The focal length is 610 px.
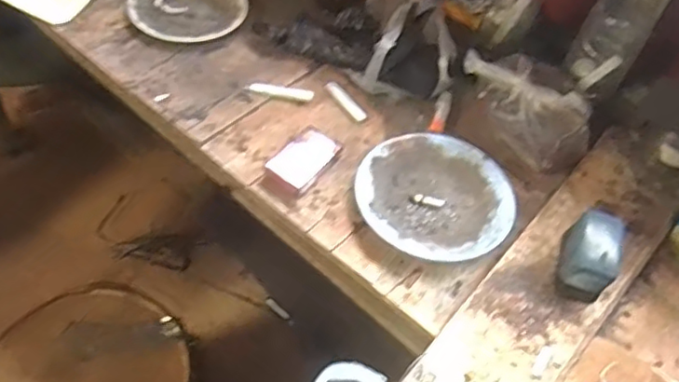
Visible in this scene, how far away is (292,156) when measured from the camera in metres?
0.78

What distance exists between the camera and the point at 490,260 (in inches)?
28.50

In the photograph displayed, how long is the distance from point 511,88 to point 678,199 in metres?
0.26

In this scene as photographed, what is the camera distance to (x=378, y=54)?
2.742 ft

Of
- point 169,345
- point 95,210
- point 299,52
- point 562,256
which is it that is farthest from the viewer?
point 95,210

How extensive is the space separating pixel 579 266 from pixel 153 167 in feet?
4.05

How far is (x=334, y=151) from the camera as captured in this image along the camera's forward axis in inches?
31.12

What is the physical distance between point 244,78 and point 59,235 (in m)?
0.90

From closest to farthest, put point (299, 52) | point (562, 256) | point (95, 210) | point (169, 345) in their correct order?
point (562, 256) → point (299, 52) → point (169, 345) → point (95, 210)

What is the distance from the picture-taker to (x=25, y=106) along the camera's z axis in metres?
1.74

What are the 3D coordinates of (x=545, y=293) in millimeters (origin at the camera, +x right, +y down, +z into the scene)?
(235, 117, 693)

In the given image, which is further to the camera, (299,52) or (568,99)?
(299,52)

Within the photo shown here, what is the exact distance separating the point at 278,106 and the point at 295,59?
9.5cm

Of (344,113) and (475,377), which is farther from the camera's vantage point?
(344,113)

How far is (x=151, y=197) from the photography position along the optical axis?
1.60 meters

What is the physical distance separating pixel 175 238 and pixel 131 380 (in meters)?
0.59

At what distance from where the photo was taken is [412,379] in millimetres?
617

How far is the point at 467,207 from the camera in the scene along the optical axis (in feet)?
2.50

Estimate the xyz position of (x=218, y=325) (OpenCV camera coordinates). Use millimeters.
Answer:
(-291, 324, 1469)

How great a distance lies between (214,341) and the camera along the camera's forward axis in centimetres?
145.9

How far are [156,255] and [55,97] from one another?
1.956 ft

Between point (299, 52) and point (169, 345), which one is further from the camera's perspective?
point (169, 345)

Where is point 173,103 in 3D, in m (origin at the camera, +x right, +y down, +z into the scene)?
(-0.223, -0.117, 0.824)
